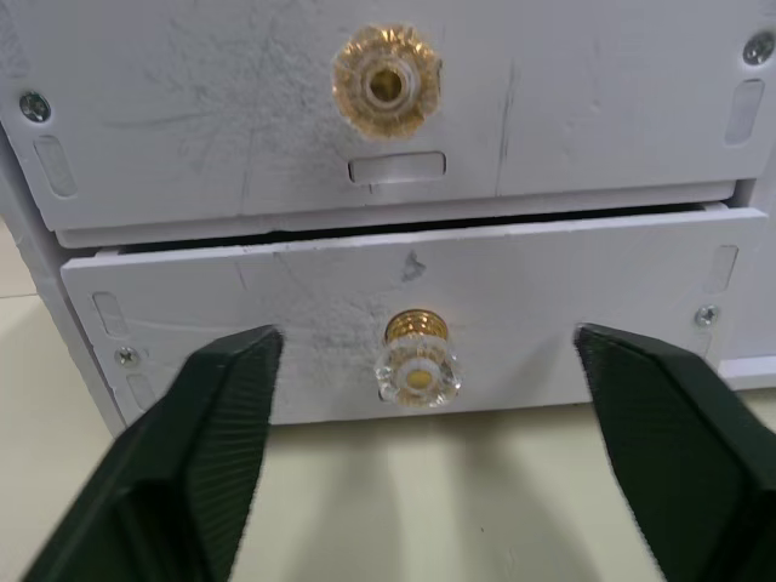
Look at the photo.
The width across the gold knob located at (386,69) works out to 19 mm.
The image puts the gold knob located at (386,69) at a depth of 82 mm.
